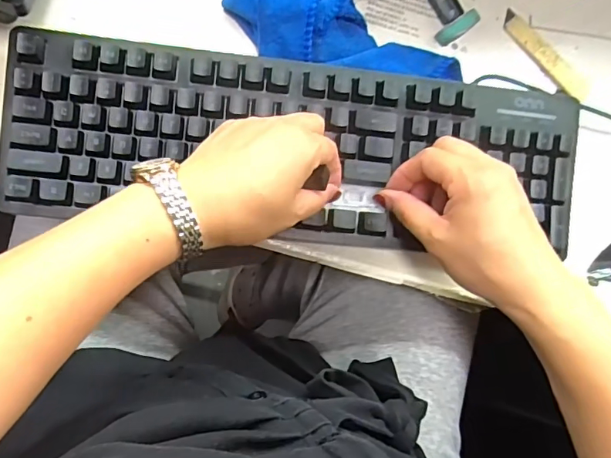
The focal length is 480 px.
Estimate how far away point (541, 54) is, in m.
0.422
